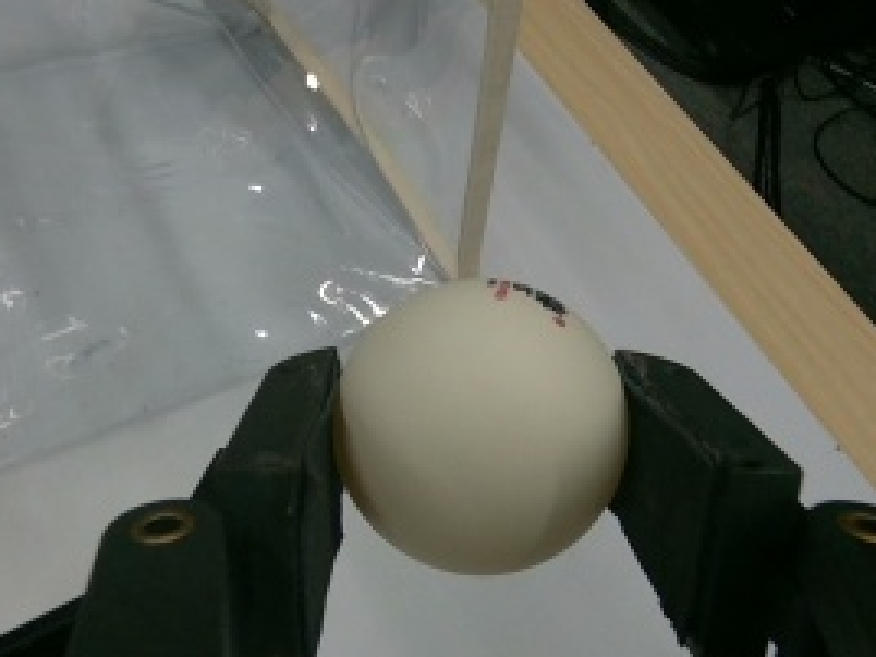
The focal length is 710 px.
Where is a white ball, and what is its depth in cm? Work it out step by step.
Pixel: (482, 423)
Edge pixels: (482, 282), (482, 573)
Size in pixels = 573 − 282 = 291 px
Real size ≈ 3.6 cm
Depth = focal length × real size ÷ size in pixels = 710 × 3.6 ÷ 291 = 8.8 cm
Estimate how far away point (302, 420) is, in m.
0.082
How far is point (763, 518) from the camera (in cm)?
7.2
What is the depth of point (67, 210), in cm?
31.6
